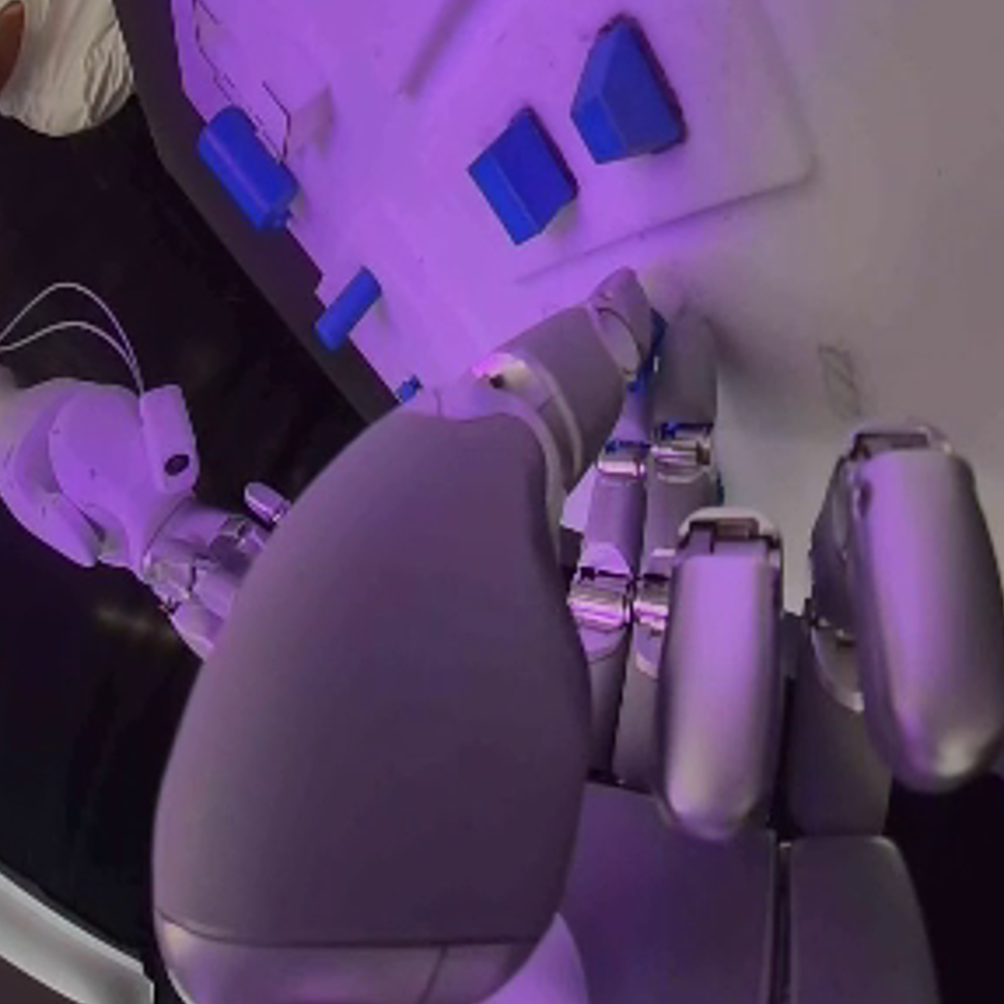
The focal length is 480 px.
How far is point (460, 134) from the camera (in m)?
0.130
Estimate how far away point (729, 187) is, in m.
0.088
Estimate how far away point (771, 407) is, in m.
0.131
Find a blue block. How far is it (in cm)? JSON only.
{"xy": [522, 176], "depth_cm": 10.6}
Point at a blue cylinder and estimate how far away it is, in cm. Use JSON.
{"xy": [337, 323], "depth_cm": 22.8}
